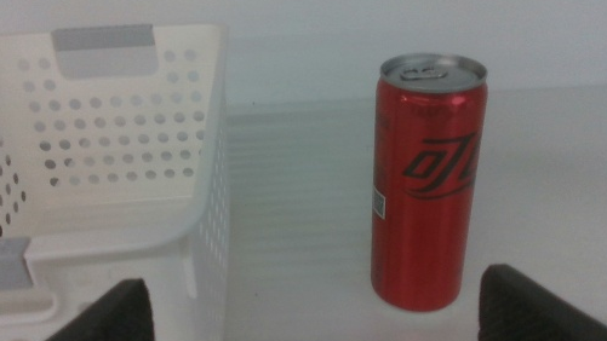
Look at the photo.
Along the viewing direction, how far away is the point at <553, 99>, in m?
0.631 m
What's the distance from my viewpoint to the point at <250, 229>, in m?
0.434 m
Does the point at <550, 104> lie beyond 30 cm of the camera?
yes
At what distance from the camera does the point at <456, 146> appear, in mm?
269 mm
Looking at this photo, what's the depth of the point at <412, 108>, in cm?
26.0 cm
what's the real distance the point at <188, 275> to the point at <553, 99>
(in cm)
54.4 cm
